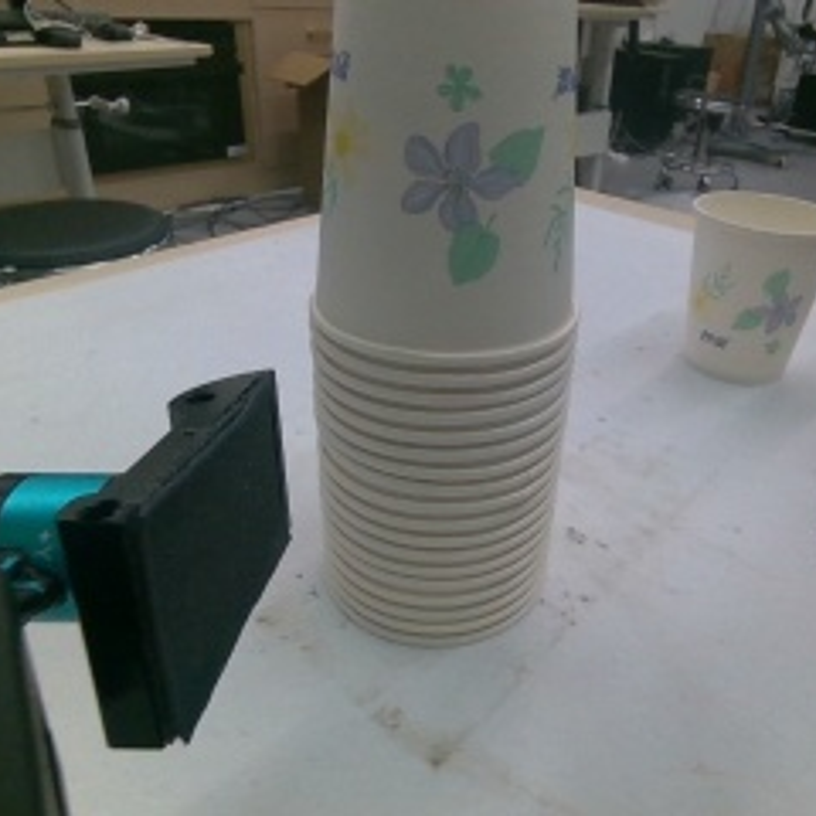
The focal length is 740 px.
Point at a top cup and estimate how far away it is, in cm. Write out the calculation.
Position in the image: (447, 260)
Endpoints: (323, 173), (571, 178)
Span in pixels = √((571 − 323)² + (178 − 173)²) = 248 px
Real span ≈ 5.7 cm
Depth = focal length × real span / span in pixels = 740 × 5.7 / 248 = 17.0 cm
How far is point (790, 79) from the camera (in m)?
4.216
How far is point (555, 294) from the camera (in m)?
0.182
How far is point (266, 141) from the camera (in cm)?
277.1
